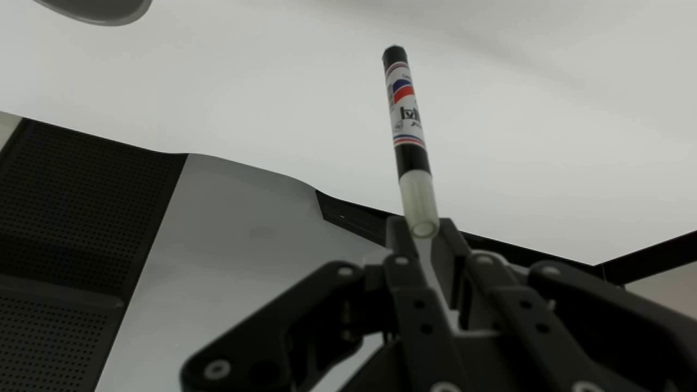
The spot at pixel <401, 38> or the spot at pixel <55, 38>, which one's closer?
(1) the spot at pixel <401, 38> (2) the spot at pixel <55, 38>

(1)

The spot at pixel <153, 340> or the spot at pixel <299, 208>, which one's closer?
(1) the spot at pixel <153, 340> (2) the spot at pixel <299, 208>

(1)

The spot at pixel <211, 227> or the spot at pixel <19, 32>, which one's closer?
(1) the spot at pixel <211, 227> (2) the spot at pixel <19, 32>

(2)

